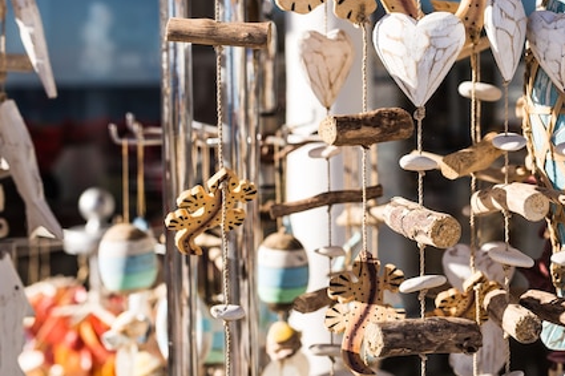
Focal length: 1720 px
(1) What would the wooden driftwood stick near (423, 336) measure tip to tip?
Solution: I'd guess 0.3 feet.
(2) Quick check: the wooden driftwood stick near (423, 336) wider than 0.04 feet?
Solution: yes
